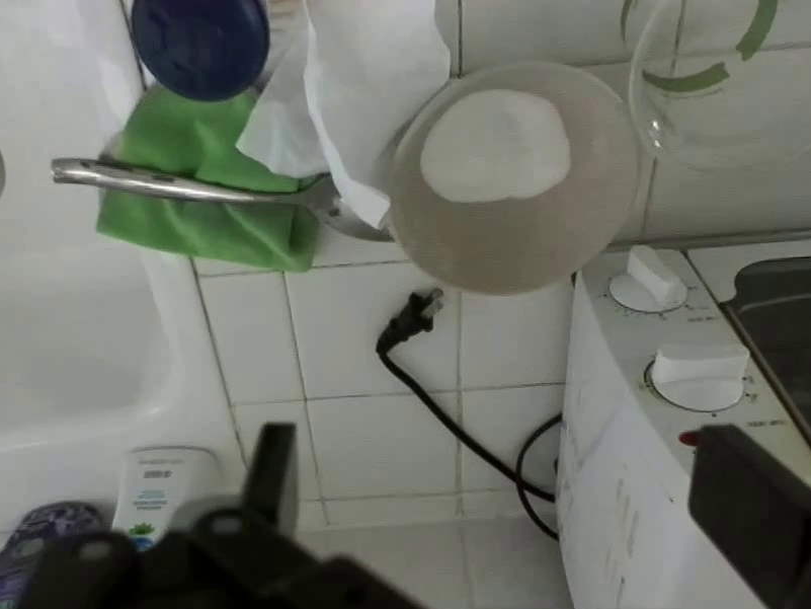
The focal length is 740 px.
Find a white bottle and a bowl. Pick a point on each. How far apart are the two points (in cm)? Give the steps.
White bottle: pixel (168, 474), depth ≈ 55.1 cm
Bowl: pixel (501, 246), depth ≈ 42.2 cm
Offset across the image ≈ 26.7 cm
Depth offset = 55.1 − 42.2 = 12.9 cm
Straight-line distance = √(offset across the image² + depth offset²) = √(26.7² + 12.9²) = 29.7 cm
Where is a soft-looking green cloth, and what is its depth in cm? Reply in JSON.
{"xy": [177, 140], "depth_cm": 41.2}
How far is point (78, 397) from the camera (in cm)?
56.2
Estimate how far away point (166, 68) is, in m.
0.324
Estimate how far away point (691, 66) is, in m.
0.392
